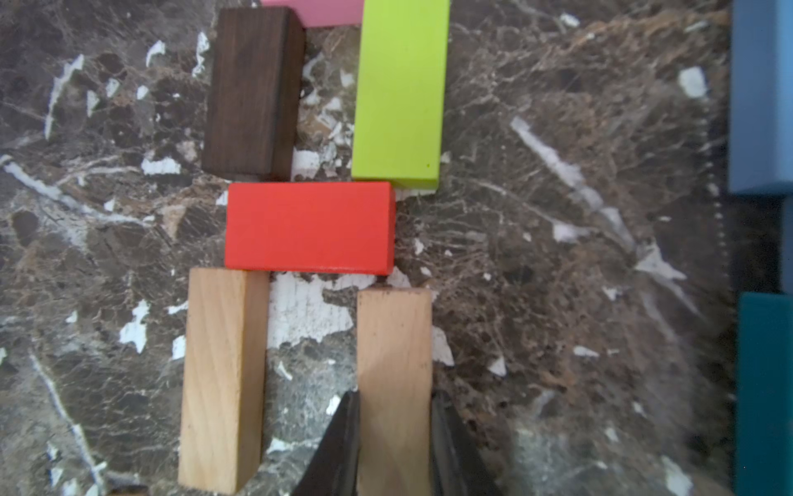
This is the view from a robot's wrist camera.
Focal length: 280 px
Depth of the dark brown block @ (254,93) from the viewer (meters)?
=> Depth: 0.103 meters.
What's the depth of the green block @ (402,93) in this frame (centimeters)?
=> It's roughly 9.4 centimeters from the lens.
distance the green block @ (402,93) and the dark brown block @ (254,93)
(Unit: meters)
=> ~0.055 meters
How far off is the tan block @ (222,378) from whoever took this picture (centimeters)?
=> 10.1 centimeters, roughly.
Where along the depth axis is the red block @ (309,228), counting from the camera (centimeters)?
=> The red block @ (309,228) sits about 9.7 centimeters away.
